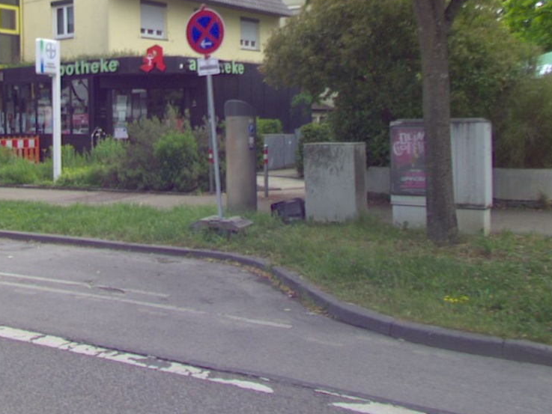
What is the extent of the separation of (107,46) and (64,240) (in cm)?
1548

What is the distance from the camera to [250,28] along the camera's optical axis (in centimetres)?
3220

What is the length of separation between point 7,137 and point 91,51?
4197mm

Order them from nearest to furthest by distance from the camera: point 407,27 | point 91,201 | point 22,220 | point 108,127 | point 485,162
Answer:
1. point 485,162
2. point 22,220
3. point 407,27
4. point 91,201
5. point 108,127

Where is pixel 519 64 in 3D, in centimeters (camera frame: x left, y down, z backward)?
(-383, -230, -1336)

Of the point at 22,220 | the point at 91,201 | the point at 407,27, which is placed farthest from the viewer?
the point at 91,201

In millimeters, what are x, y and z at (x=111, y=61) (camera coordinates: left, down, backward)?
(4814, -4175, -21708)

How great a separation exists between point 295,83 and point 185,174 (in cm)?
329

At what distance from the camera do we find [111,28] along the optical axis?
2441 cm

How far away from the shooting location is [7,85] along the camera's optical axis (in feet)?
80.2

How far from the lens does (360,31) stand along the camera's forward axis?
13680 millimetres

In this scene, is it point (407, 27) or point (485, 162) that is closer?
point (485, 162)

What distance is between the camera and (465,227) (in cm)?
897

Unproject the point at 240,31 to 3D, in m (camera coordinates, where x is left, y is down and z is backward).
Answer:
(1.45, -7.13, -31.41)

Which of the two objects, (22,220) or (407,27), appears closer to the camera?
(22,220)

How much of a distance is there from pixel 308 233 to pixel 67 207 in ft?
16.0

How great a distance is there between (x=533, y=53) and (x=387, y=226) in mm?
5066

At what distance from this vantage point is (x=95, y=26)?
24.4 m

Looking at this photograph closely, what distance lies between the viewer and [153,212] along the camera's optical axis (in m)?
11.6

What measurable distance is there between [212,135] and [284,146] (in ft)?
24.4

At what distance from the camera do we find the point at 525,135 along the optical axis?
12722 millimetres

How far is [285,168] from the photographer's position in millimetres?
24372

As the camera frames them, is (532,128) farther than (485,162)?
Yes
